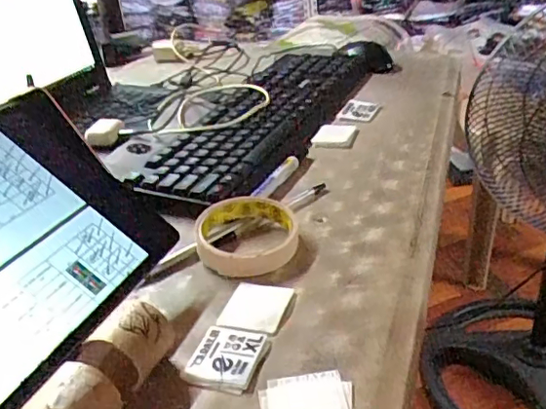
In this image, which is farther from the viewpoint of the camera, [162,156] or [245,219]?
[162,156]

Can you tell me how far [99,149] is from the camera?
66.7cm

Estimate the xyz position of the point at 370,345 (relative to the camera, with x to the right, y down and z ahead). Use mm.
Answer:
(64, 92, 358)

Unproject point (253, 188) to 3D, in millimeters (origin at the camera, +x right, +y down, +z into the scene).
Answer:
(-19, -16, 548)

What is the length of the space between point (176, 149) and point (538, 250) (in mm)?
1463

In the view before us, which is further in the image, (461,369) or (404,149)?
(461,369)

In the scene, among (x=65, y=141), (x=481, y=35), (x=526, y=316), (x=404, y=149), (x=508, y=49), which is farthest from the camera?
(x=481, y=35)

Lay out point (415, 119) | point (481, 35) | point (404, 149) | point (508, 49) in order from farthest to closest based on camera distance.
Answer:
point (481, 35), point (508, 49), point (415, 119), point (404, 149)

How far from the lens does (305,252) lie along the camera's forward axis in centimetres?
46.3

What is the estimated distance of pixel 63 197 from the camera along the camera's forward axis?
1.296 ft

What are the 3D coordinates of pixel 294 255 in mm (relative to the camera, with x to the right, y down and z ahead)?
(18, 42, 453)

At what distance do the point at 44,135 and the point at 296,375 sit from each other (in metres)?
0.280

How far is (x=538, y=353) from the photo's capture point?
1274 mm

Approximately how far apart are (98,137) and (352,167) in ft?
1.022

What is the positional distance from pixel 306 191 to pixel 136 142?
0.244 m

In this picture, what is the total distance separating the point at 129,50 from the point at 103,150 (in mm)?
446

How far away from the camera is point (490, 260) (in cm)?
163.6

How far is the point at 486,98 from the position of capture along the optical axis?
0.892m

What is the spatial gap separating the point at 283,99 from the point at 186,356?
43.9cm

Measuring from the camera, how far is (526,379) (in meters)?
1.256

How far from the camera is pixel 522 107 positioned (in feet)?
3.073

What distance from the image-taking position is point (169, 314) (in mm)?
415
